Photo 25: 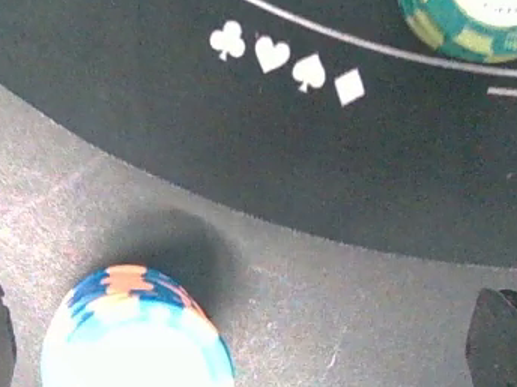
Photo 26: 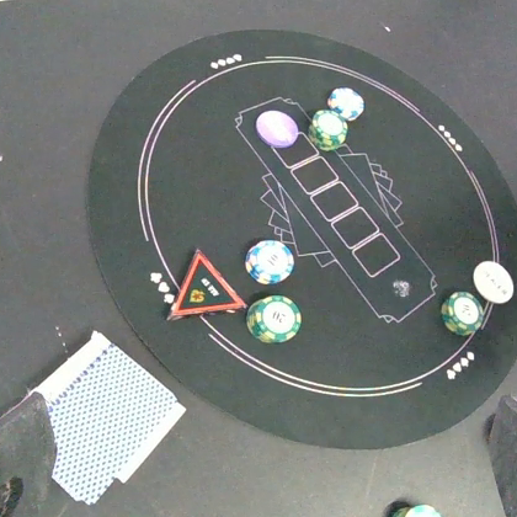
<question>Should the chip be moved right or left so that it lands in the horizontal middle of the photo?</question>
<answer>Left.</answer>
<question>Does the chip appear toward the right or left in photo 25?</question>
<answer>Left.</answer>
